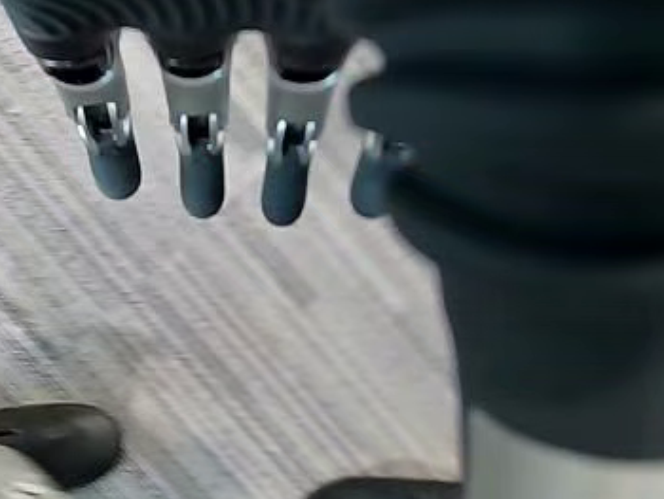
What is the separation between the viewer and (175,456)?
441 mm

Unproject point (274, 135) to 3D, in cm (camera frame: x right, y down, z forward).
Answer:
(-1.7, -3.2, 17.0)

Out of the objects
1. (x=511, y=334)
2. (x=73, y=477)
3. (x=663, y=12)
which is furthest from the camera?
(x=73, y=477)

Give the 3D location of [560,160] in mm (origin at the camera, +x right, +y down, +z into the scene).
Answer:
(22, -8, 59)

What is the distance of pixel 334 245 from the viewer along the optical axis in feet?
1.704

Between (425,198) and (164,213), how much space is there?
425mm

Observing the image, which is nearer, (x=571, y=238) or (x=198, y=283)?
(x=571, y=238)

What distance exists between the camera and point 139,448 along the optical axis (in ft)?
1.420

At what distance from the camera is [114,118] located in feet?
0.520

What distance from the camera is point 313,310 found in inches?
19.72

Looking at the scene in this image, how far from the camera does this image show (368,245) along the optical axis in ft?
1.744

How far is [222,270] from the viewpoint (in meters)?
0.480

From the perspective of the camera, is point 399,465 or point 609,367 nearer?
point 609,367

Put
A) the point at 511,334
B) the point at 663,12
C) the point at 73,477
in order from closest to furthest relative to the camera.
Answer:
the point at 663,12 → the point at 511,334 → the point at 73,477

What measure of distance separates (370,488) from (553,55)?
1.514ft

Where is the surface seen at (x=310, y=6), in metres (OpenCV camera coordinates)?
(-0.003, -0.031, 0.080)

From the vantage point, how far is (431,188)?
7.2cm

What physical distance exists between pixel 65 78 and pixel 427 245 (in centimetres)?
10.5

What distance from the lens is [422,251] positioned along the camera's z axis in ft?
0.253

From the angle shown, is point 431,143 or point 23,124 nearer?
point 431,143

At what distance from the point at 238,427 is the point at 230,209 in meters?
0.179

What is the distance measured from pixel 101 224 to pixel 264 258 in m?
0.132

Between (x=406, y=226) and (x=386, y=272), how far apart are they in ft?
1.502
